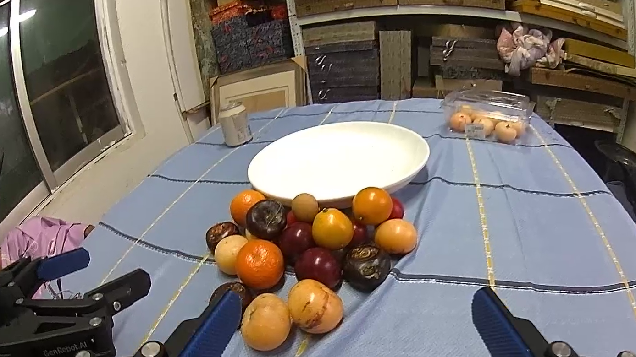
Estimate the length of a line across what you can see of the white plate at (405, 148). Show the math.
Actual span ≈ 25.0 cm
Opposite edges: (247, 175), (429, 155)
Apparent span = √((429 − 247)² + (175 − 155)²) = 183 px
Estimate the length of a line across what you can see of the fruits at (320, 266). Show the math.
Actual span ≈ 4.0 cm
Opposite edges: (297, 259), (341, 273)
Apparent span = √((341 − 297)² + (273 − 259)²) = 46 px
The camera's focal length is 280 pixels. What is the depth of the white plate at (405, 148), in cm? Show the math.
Depth = focal length × actual span ÷ apparent span = 280 × 25.0 ÷ 183 = 38.3 cm
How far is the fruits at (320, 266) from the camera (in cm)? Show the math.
Depth = focal length × actual span ÷ apparent span = 280 × 4.0 ÷ 46 = 24.3 cm
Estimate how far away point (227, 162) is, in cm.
50.7
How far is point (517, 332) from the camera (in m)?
0.073
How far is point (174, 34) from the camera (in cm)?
112.9
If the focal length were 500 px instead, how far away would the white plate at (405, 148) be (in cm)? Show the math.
Depth = focal length × actual span ÷ apparent span = 500 × 25.0 ÷ 183 = 68.3 cm
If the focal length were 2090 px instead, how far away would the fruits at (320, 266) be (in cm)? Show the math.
Depth = focal length × actual span ÷ apparent span = 2090 × 4.0 ÷ 46 = 181.7 cm
